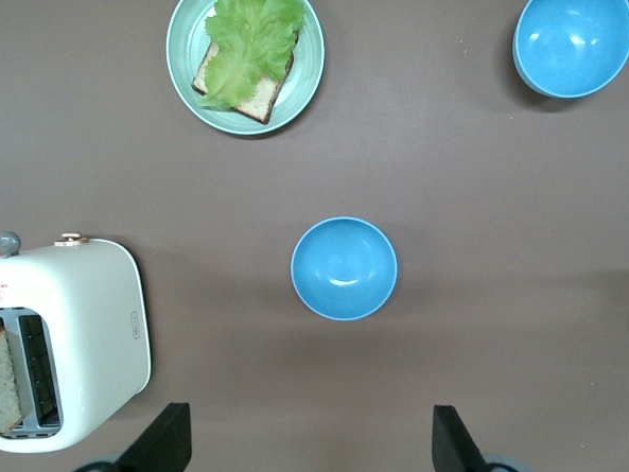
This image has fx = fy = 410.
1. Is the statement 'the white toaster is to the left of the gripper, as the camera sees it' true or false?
true
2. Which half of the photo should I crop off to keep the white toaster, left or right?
right
